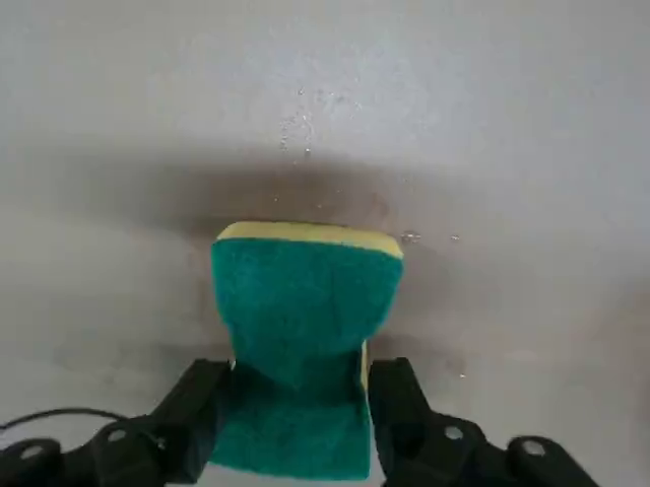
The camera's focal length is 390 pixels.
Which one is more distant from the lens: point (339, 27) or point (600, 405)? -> point (600, 405)
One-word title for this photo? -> Sponge
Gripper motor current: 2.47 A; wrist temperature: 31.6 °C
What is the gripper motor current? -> The gripper motor current is 2.47 A.
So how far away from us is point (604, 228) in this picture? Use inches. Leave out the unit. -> 6.7
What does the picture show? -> A black two-fingered gripper squeezes a green and yellow sponge over a pale grey surface with a few water droplets on it.
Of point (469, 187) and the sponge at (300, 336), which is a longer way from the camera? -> point (469, 187)
